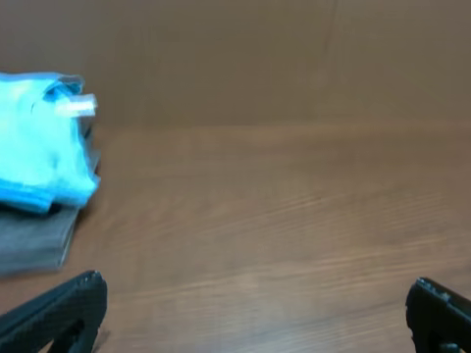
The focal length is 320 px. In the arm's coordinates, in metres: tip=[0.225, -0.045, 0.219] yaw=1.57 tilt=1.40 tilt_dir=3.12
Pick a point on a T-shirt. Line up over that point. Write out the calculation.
T-shirt: pixel (4, 132)
Going straight down, the gripper lands: below the image
Offset right in the image ≈ -0.267 m
Offset up in the image ≈ 0.252 m
Image right, in the arm's axes = (cos(yaw), sin(yaw)) = (cos(1.57), sin(1.57)) = (0.001, 1.000)
Image up, in the arm's axes = (-sin(yaw), cos(yaw)) = (-1.000, 0.001)
Move = offset right × image right + offset up × image up = -0.267 × (0.001, 1.000) + 0.252 × (-1.000, 0.001) = (-0.252, -0.267) m
New position = tip + move = (0.225, -0.045) + (-0.252, -0.267) = (-0.027, -0.312) m
Distance to move = √((-0.252)² + (-0.267)²) = 0.367 m
Lined up to begin with (within 0.02 m)? 0.367 ≥ 0.02, so no
